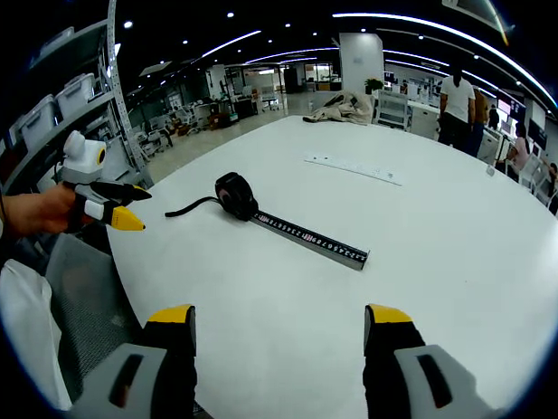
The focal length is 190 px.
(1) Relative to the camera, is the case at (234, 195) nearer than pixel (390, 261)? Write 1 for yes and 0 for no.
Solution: 0
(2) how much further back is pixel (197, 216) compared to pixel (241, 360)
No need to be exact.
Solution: 238 mm.
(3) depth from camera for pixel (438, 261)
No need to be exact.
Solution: 237 mm.
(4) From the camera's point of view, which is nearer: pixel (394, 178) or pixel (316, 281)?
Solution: Pixel (316, 281).
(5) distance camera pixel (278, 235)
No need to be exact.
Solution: 339 mm.
